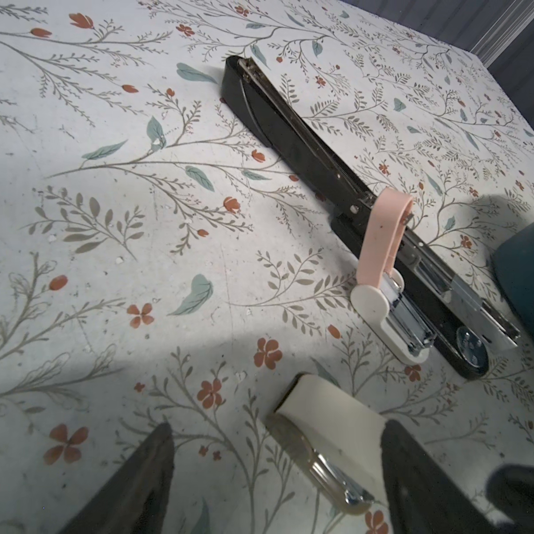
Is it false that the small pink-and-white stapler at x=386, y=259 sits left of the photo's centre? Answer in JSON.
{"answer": "yes"}
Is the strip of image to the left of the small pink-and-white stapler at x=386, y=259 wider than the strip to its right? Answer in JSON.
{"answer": "yes"}
